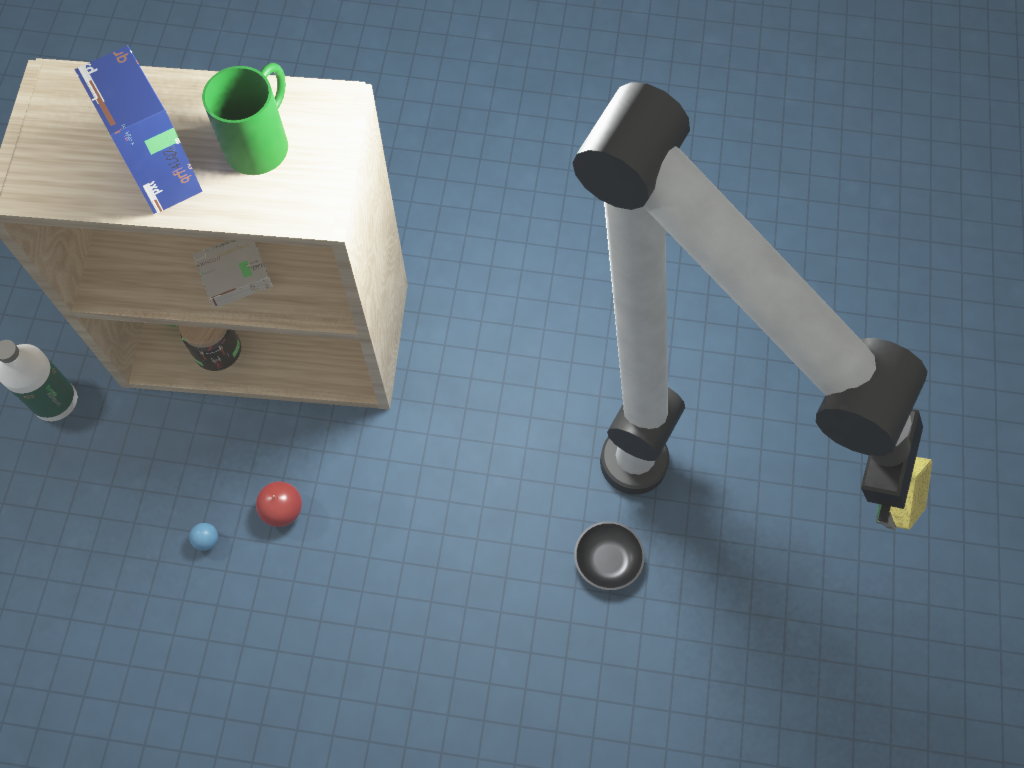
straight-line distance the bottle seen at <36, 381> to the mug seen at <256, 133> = 61 centimetres
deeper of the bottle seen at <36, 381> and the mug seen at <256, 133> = The bottle
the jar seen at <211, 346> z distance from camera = 167 centimetres
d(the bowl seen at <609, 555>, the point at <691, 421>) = 25 centimetres
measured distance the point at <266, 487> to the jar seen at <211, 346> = 23 centimetres
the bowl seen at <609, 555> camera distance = 164 centimetres
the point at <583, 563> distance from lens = 163 centimetres
